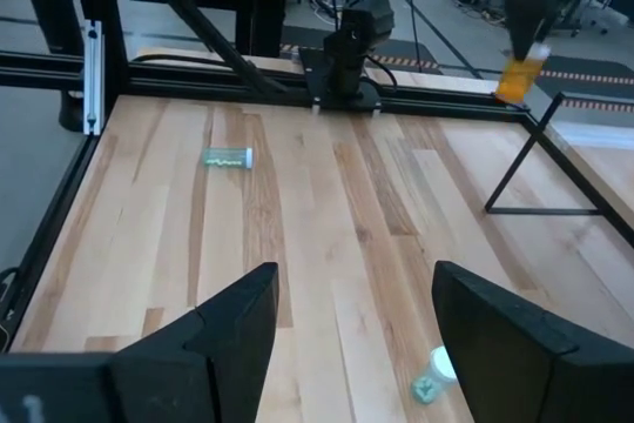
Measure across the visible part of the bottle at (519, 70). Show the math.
True span ≈ 3.9 cm
Edges: (508, 64), (535, 78)
Span in pixels = √((535 − 508)² + (78 − 64)²) = 30 px
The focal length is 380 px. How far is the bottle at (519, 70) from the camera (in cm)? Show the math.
Distance from the camera = focal length × true span ÷ span in pixels = 380 × 3.9 ÷ 30 = 49.4 cm
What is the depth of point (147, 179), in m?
0.466
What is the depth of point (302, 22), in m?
2.985
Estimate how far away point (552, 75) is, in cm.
331.7
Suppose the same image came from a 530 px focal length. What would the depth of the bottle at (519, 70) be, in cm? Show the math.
Distance from the camera = focal length × true span ÷ span in pixels = 530 × 3.9 ÷ 30 = 68.9 cm
